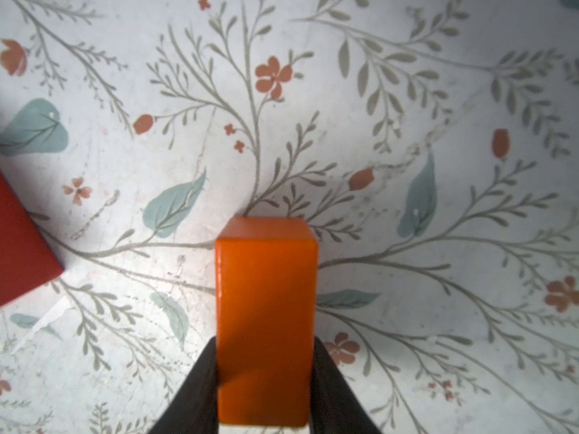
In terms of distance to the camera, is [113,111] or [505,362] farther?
[505,362]

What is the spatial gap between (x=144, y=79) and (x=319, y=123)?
0.220ft

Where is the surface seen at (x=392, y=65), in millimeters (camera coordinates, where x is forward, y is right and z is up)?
(89, 36, 50)

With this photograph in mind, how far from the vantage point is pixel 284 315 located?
0.074 metres

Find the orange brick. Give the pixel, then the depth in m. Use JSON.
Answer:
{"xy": [265, 285], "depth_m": 0.071}

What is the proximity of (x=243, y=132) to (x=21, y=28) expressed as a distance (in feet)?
0.292

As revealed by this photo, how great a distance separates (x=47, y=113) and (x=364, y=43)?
0.121 meters

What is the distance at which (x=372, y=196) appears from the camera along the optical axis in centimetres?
9.8

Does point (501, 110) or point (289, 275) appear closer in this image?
point (289, 275)

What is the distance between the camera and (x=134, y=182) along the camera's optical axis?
0.092 m

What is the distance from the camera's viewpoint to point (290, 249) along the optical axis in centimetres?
7.0

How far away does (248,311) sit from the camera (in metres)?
0.072

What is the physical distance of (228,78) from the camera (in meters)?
0.087

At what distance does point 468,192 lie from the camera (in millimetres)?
99

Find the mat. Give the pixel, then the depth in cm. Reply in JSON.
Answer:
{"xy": [418, 113], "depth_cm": 9.3}

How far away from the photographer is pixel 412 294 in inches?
4.18

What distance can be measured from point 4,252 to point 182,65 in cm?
9.1

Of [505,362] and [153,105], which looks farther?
[505,362]

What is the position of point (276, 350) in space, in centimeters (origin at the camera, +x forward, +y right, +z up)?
(7.5, -0.4, -3.8)
